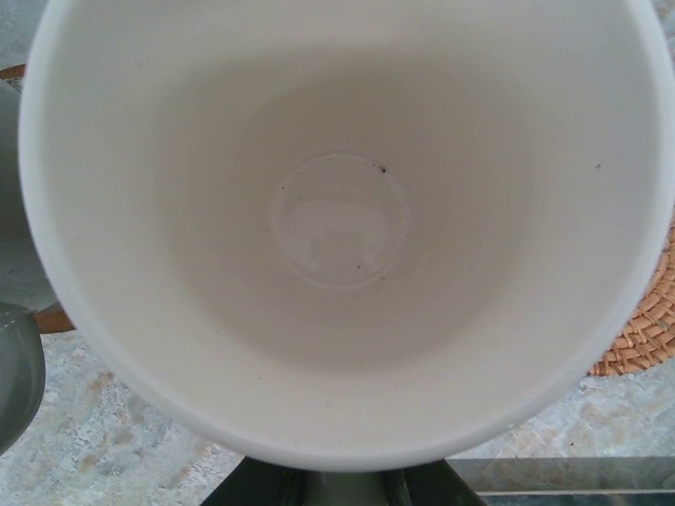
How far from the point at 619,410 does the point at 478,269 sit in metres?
0.136

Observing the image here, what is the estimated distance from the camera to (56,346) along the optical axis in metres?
0.173

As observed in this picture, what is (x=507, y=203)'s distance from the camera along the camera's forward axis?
0.272 ft

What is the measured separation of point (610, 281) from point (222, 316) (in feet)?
0.208

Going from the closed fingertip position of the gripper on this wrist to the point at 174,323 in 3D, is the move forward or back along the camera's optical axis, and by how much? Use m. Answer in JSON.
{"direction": "back", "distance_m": 0.031}

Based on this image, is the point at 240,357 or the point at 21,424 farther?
the point at 21,424

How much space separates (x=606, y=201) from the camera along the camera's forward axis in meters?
0.056

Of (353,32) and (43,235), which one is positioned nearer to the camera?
(43,235)

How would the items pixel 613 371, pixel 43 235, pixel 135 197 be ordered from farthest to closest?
pixel 613 371
pixel 135 197
pixel 43 235

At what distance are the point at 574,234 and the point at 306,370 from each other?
0.160ft

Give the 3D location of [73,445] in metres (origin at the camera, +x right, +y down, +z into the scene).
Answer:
(-0.111, 0.080, 0.172)

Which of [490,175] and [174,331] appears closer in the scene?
[174,331]

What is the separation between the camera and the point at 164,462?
0.562 feet

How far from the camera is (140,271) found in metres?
0.065

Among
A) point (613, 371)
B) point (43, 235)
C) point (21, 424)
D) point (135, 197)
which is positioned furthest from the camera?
point (613, 371)

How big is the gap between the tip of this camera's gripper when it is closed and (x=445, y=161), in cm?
6.5

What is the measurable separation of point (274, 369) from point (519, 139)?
6.1cm

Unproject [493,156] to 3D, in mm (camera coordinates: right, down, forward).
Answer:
(33, -21, 86)

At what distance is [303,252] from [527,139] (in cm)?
9.3

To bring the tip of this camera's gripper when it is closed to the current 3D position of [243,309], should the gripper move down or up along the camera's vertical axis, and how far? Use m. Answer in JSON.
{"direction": "up", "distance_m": 0.021}

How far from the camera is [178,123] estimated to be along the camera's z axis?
0.080 meters

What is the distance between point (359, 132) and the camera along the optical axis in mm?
132

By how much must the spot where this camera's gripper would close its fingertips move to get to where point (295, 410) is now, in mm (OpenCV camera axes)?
(-7, -11, -38)

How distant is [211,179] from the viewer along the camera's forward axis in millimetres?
100

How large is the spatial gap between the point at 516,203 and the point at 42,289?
0.438 feet

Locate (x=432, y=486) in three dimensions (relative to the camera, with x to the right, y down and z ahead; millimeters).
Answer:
(13, 30, 53)

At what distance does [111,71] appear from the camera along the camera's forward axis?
0.061 metres
